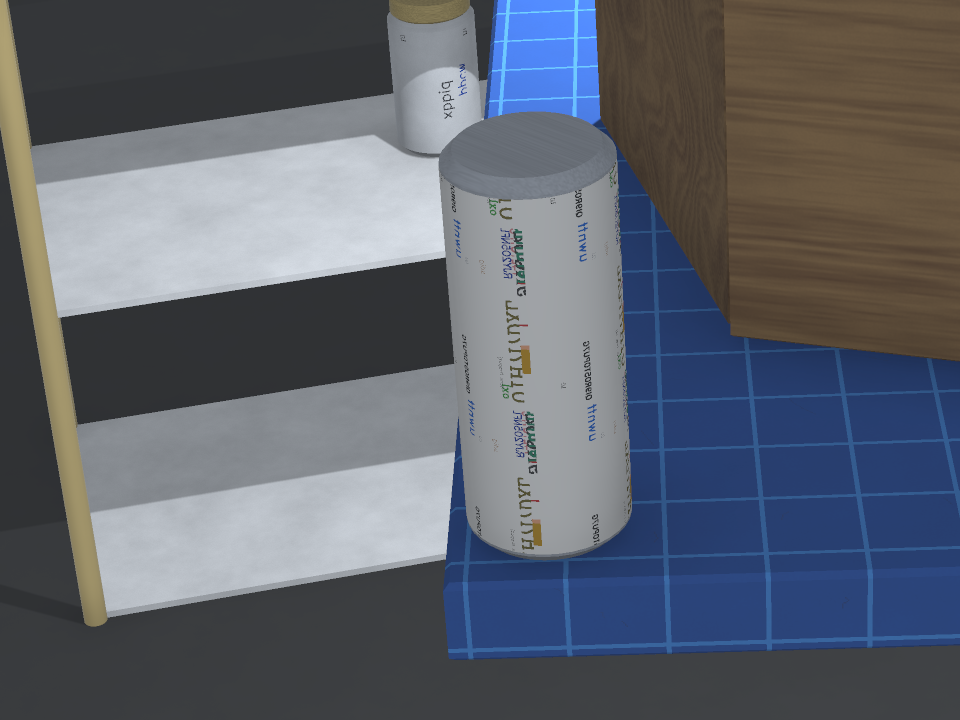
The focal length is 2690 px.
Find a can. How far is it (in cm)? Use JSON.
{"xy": [538, 332], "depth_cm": 79.8}
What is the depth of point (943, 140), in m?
0.888
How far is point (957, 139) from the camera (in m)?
0.886
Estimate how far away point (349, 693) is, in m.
1.984
